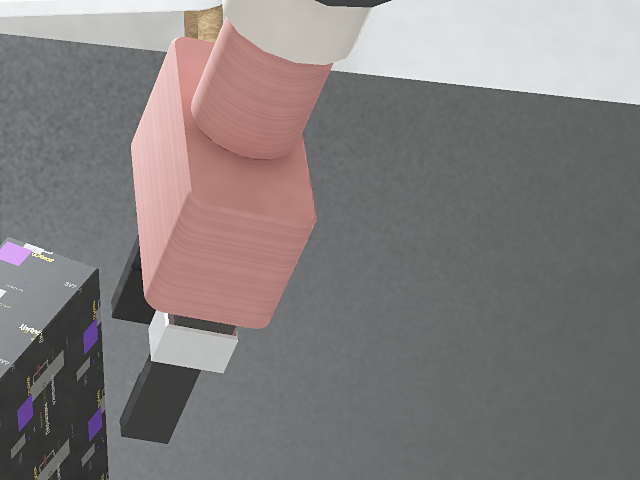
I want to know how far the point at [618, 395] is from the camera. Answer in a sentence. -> I'd say 154 centimeters.
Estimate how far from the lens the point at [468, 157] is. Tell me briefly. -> 172 centimeters.
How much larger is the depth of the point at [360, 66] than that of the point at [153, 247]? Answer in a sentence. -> It's 239 centimeters deeper.
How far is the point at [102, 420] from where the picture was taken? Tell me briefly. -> Roughly 136 centimeters.
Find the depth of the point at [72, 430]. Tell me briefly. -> Looks like 132 centimeters.
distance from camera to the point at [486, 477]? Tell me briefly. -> Estimated at 149 centimeters.
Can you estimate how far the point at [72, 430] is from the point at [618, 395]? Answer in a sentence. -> I'd say 39 centimeters.
